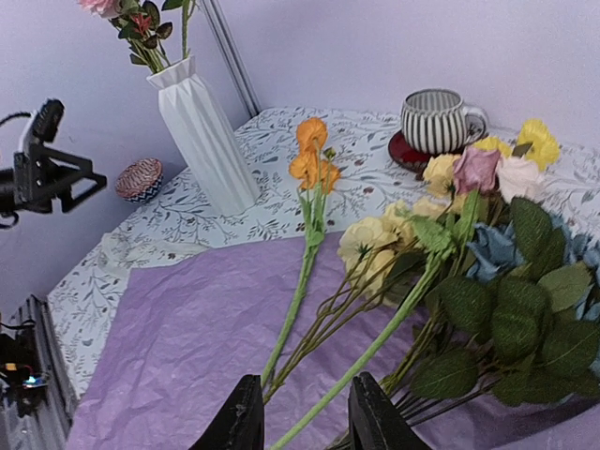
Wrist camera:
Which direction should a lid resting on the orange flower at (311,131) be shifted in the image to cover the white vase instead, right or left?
left
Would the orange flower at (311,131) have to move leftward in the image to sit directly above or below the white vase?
yes
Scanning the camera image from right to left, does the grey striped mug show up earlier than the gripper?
yes
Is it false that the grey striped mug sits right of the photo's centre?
no
